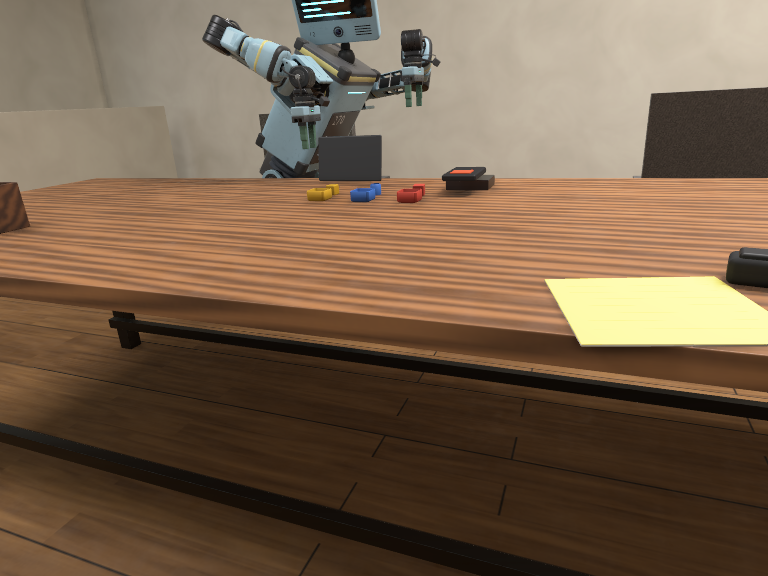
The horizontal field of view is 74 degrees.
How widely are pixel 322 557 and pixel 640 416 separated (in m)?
1.076

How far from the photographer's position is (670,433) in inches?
60.50

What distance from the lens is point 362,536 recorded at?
1.036 metres

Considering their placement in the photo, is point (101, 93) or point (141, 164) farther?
point (101, 93)

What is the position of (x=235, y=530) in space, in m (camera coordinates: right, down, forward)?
(-0.371, 0.605, 1.275)

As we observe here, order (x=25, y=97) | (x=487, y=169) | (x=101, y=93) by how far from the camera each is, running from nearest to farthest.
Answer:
1. (x=487, y=169)
2. (x=25, y=97)
3. (x=101, y=93)

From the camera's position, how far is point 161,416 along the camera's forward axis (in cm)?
177.3

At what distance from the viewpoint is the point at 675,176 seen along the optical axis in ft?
8.191

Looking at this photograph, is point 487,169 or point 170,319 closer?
point 170,319

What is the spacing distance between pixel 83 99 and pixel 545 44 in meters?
4.007

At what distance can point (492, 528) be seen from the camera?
123.7 cm

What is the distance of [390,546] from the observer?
1017 mm

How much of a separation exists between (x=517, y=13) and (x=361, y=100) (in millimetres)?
1869

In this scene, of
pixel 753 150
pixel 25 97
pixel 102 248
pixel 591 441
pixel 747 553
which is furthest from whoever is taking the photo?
pixel 25 97

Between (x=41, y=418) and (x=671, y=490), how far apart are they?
201.3 cm

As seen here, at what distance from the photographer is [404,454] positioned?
4.963 feet

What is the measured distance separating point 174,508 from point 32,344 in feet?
5.092

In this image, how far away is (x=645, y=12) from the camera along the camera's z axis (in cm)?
313.6

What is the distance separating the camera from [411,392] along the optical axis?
6.006ft

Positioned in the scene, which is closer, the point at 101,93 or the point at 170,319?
the point at 170,319

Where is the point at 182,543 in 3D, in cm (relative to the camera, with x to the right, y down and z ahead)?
(-49.1, 62.3, 124.6)

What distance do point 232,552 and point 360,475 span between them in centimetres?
38.4

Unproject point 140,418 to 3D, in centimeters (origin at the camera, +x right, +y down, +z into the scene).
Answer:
(-84.3, 45.2, 176.9)
